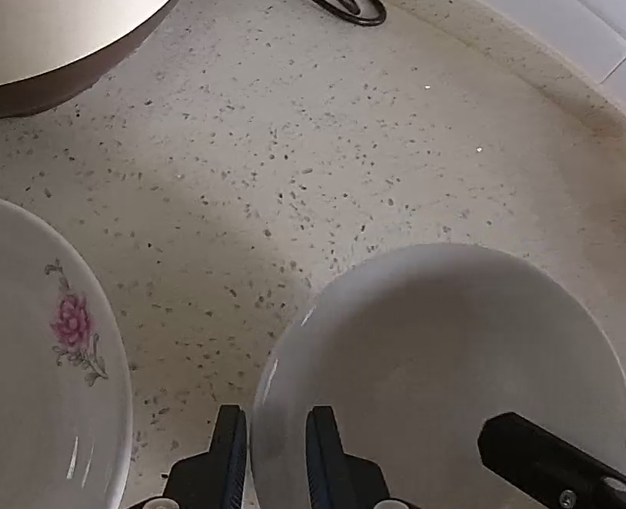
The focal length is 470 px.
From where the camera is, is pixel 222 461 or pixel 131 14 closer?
pixel 222 461

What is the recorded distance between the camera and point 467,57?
1.253ft

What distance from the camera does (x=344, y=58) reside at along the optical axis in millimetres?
317

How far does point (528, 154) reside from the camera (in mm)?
341

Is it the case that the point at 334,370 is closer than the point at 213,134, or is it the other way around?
the point at 334,370

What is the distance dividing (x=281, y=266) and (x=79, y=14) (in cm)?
15.3

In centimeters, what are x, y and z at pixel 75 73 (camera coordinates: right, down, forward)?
(-11.8, -9.5, 20.6)

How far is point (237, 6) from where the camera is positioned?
31.0 centimetres

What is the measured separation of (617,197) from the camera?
37.3 cm

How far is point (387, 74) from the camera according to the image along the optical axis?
32.3 centimetres

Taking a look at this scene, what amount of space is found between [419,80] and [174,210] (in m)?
0.218

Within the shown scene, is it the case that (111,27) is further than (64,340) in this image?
Yes

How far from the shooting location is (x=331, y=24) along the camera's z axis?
1.097ft

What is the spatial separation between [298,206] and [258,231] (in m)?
0.027

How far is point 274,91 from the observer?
276 mm

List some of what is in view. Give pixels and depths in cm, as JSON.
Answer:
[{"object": "speckled pale stone countertop", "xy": [283, 167], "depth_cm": 25.0}, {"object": "plain white bowl", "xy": [444, 382], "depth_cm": 15.0}]

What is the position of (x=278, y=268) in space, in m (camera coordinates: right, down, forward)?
(-0.016, 0.007, 0.220)

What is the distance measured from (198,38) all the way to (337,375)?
0.794 feet
